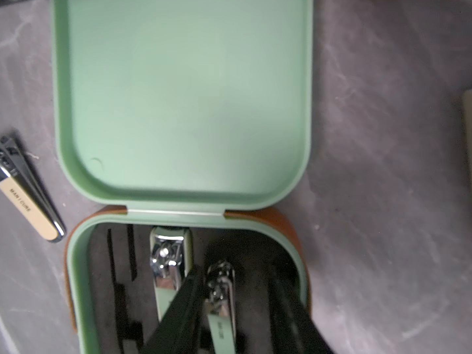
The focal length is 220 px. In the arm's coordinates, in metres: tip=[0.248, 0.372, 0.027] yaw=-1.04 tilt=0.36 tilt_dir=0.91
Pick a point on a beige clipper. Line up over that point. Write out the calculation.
Beige clipper: pixel (19, 200)
Where the gripper would land: (225, 271)
Error right in the picture ≈ -0.107 m
Error up in the picture ≈ 0.025 m
Picture right, in the arm's axes = (cos(yaw), sin(yaw)) = (cos(-1.04), sin(-1.04)) = (0.506, -0.862)
Picture up, in the arm's axes = (-sin(yaw), cos(yaw)) = (0.862, 0.506)
Move = error right * picture right + error up * picture up = -0.107 * (0.506, -0.862) + 0.025 * (0.862, 0.506) = (-0.033, 0.105) m
Goal = tip + move = (0.248, 0.372) + (-0.033, 0.105) = (0.215, 0.477) m
Length of the move = sqrt((-0.033)^2 + 0.105^2) = 0.110 m
Lined up to begin with (within 0.02 m)? 0.110 >= 0.02, so no
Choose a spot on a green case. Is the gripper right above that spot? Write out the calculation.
Green case: pixel (183, 78)
Where the gripper would land: (225, 271)
Error right in the picture ≈ -0.019 m
Error up in the picture ≈ 0.081 m
Picture right, in the arm's axes = (cos(yaw), sin(yaw)) = (cos(-1.04), sin(-1.04)) = (0.506, -0.862)
Picture up, in the arm's axes = (-sin(yaw), cos(yaw)) = (0.862, 0.506)
Move = error right * picture right + error up * picture up = -0.019 * (0.506, -0.862) + 0.081 * (0.862, 0.506) = (0.060, 0.057) m
Goal = tip + move = (0.248, 0.372) + (0.060, 0.057) = (0.308, 0.429) m
Length of the move = sqrt(0.060^2 + 0.057^2) = 0.083 m
Lined up (within 0.02 m)? 0.083 >= 0.02, so no
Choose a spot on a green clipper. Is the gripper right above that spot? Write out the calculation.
Green clipper: pixel (221, 321)
Where the gripper would land: (225, 271)
Error right in the picture ≈ -0.002 m
Error up in the picture ≈ -0.025 m
Picture right, in the arm's axes = (cos(yaw), sin(yaw)) = (cos(-1.04), sin(-1.04)) = (0.506, -0.862)
Picture up, in the arm's axes = (-sin(yaw), cos(yaw)) = (0.862, 0.506)
Move = error right * picture right + error up * picture up = -0.002 * (0.506, -0.862) + (-0.025) * (0.862, 0.506) = (-0.023, -0.011) m
Goal = tip + move = (0.248, 0.372) + (-0.023, -0.011) = (0.225, 0.361) m
Length of the move = sqrt((-0.023)^2 + (-0.011)^2) = 0.025 m
Lined up (within 0.02 m)? 0.025 >= 0.02, so no
